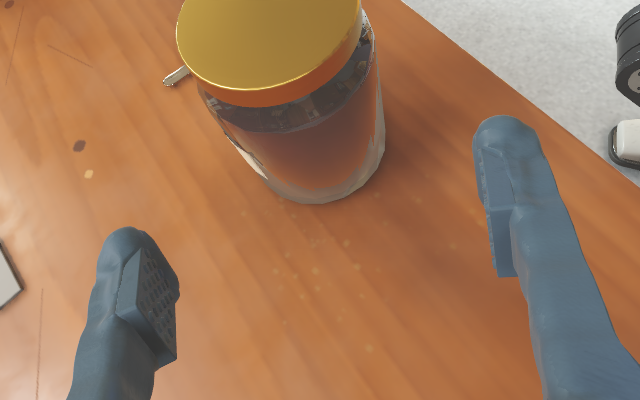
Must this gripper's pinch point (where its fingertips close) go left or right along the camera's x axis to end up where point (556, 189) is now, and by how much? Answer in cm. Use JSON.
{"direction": "right", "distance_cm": 5.5}

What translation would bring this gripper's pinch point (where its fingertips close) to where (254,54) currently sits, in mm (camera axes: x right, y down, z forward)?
(-20, -52, 5)

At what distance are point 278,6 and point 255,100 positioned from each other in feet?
0.115

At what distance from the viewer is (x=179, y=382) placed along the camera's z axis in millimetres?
206

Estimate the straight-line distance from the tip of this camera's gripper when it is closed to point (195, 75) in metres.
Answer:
0.061

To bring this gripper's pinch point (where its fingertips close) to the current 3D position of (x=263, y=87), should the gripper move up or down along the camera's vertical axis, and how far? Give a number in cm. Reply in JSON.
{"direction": "up", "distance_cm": 3.9}

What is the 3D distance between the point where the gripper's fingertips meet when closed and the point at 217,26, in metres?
0.074

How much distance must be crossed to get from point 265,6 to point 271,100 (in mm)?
35

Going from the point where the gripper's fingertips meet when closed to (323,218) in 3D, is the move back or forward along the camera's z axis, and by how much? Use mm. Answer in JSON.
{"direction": "forward", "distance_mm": 87}

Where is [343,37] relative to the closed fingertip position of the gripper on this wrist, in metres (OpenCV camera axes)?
(0.010, -0.055, 0.000)

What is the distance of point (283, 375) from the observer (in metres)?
0.198

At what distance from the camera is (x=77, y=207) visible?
0.842 ft

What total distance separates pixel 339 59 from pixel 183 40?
0.056 metres

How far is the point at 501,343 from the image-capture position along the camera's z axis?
0.605 feet

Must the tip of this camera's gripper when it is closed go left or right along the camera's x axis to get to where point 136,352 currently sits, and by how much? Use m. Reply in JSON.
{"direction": "left", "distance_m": 0.042}

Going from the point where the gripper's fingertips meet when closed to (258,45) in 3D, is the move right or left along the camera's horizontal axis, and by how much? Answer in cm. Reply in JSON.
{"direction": "left", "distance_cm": 1.8}

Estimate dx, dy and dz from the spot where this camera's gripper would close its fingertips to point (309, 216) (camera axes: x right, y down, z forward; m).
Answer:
(-0.003, 0.006, 0.089)

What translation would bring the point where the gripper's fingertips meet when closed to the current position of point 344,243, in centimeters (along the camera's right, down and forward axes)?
(1.5, 1.9, 7.9)

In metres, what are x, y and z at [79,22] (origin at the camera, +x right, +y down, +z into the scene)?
(-0.181, -0.134, 0.319)

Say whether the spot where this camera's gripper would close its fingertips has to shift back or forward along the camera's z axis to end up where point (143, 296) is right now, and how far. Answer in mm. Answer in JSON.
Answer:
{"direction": "back", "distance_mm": 26}
